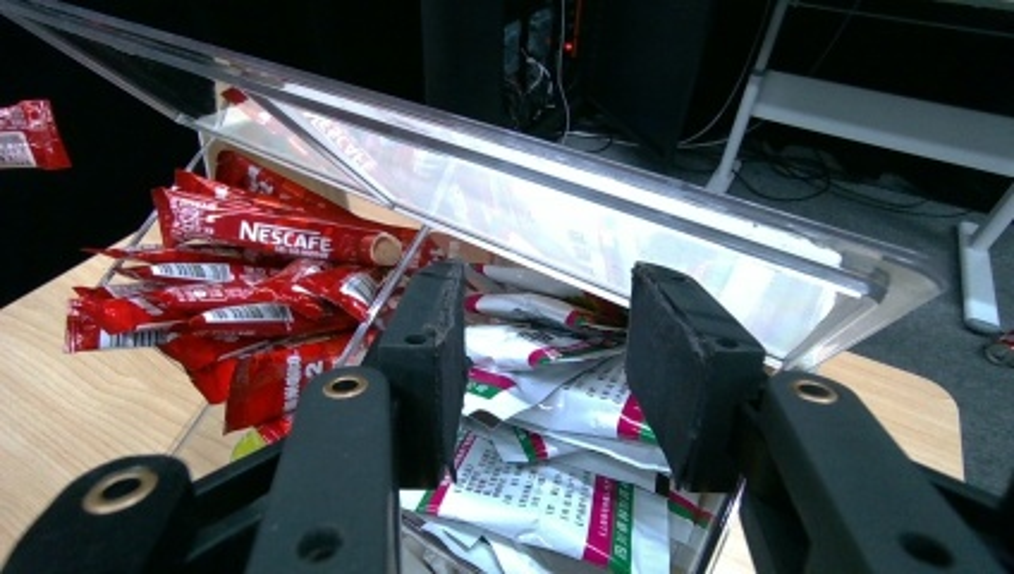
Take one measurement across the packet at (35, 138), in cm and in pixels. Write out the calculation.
True size ≈ 2.6 cm
Endpoints: (35, 101), (35, 166)
Size in pixels = 166 − 101 = 65 px
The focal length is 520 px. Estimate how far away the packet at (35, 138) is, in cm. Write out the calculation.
Depth = focal length × true size / size in pixels = 520 × 2.6 / 65 = 20.8 cm
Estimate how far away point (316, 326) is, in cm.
21.3
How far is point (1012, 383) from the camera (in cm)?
120.2
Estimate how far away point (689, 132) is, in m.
1.92
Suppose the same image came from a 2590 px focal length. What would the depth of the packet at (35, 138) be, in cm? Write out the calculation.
Depth = focal length × true size / size in pixels = 2590 × 2.6 / 65 = 103.6 cm
